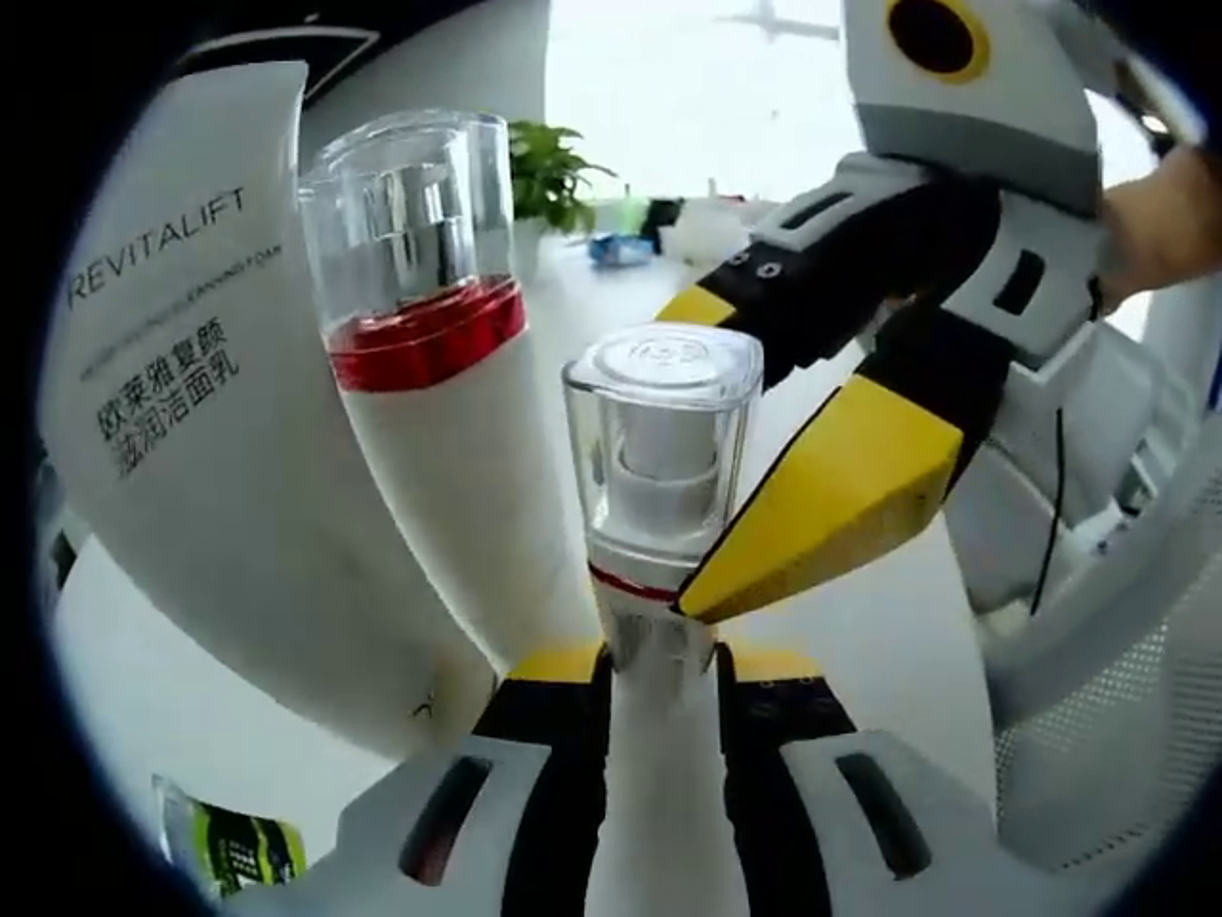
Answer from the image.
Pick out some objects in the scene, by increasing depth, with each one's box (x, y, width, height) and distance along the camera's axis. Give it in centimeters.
- green potted plant: [510, 120, 105, 161], 57.7 cm
- blue plastic package: [588, 233, 65, 34], 76.8 cm

